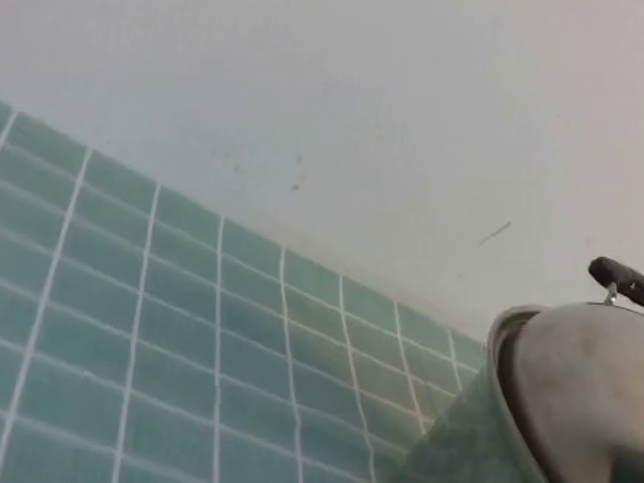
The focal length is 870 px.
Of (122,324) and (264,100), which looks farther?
(264,100)

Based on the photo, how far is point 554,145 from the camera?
1.949 feet

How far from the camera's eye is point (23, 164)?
1.675 ft

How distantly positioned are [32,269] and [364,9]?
0.802ft

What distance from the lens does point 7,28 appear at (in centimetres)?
52.0

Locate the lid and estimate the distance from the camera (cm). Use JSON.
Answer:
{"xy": [601, 386], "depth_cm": 34.8}

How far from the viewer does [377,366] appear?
0.562 metres

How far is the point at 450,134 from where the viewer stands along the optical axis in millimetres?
581

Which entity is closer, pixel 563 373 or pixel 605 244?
pixel 563 373

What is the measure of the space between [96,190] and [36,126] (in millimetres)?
58

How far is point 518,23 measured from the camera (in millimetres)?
545

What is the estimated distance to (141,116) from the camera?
1.824ft

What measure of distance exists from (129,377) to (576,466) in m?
0.215

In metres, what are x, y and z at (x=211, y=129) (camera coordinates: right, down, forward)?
(-0.071, -0.071, 0.565)

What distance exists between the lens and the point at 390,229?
0.617m

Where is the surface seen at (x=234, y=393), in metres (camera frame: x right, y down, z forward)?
(-0.046, 0.080, 0.457)

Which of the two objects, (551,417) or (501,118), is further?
(501,118)

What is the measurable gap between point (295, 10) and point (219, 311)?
7.20 inches
